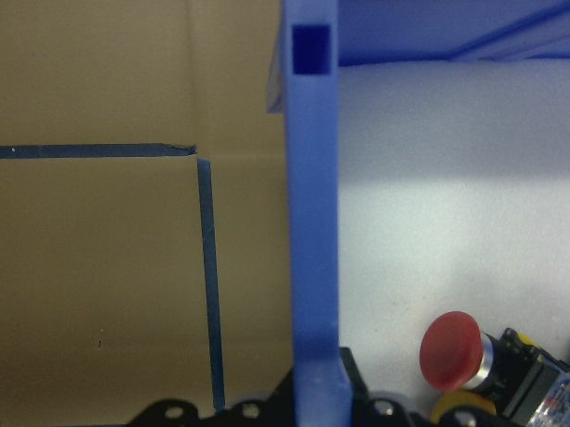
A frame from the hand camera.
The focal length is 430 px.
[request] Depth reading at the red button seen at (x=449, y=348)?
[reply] 307mm
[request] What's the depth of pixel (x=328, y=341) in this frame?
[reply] 109mm
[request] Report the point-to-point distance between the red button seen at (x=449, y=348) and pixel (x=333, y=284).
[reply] 241mm
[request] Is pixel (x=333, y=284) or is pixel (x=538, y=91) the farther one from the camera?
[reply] Pixel (x=538, y=91)
